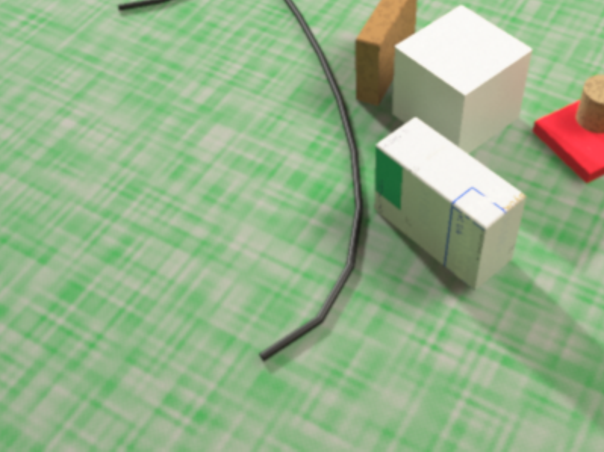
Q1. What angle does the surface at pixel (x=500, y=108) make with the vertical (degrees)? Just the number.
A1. 0

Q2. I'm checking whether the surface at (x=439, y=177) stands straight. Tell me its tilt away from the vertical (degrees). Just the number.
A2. 90

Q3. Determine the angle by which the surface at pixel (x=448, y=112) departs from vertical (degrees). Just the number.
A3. 0

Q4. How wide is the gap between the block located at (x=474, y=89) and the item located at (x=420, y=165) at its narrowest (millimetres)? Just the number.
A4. 28

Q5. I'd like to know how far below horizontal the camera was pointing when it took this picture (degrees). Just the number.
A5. 52

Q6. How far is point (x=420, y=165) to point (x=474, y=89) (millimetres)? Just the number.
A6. 59

